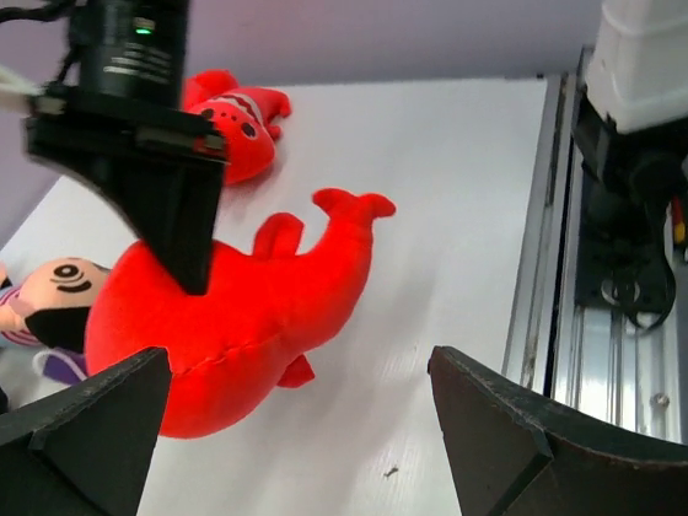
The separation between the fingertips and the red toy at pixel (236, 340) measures 5 in.
